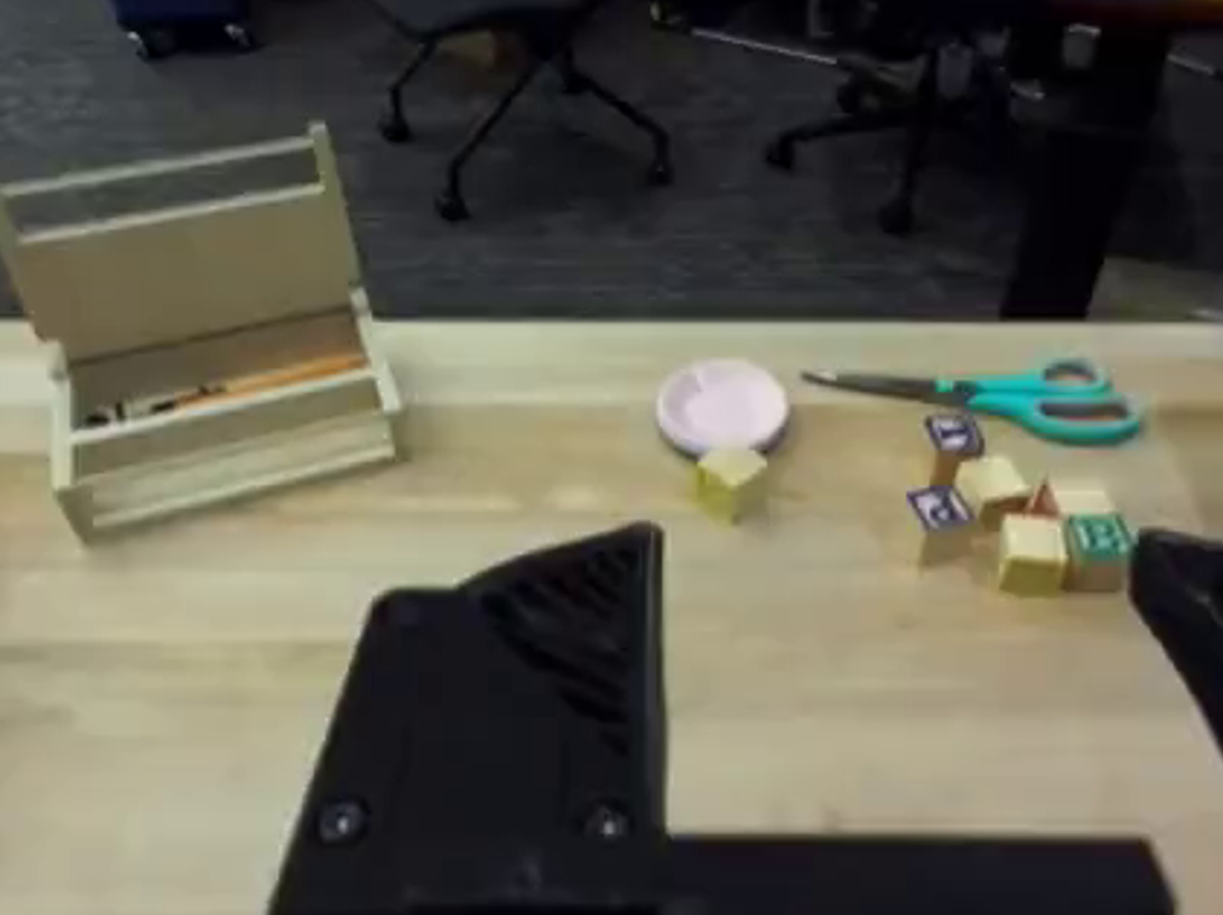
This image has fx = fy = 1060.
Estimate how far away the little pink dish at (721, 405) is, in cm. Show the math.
Physical size ≈ 8.1 cm
Edges: (657, 408), (788, 408)
Size in pixels = 788 - 657 = 131 px
Depth = focal length · physical size / size in pixels = 1060 · 8.1 / 131 = 65.5 cm
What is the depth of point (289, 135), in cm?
286.3
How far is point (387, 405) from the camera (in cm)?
61.5
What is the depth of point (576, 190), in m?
2.627
